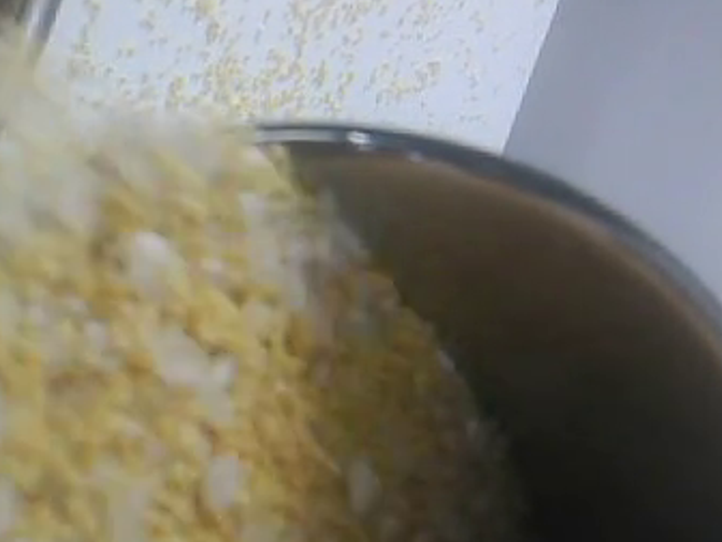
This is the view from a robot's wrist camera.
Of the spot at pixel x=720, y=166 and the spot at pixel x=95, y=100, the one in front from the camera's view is the spot at pixel x=95, y=100.
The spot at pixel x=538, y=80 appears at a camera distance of 103.8 centimeters.
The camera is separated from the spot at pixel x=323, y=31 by 36.6 centimeters.
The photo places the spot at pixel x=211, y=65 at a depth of 31.7 centimeters.
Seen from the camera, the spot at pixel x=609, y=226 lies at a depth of 9.2 centimeters.
